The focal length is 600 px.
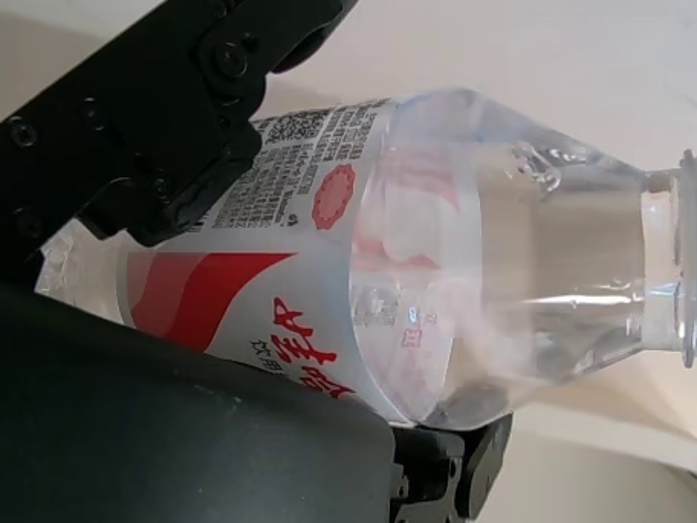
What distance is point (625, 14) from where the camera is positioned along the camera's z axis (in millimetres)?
276

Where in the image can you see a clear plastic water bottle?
(462, 265)

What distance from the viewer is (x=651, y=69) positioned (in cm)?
30.8

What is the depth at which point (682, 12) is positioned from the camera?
27.3cm

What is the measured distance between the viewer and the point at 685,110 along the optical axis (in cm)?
33.6

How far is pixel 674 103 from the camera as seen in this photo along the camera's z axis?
33.1cm

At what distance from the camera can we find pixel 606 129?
350 millimetres
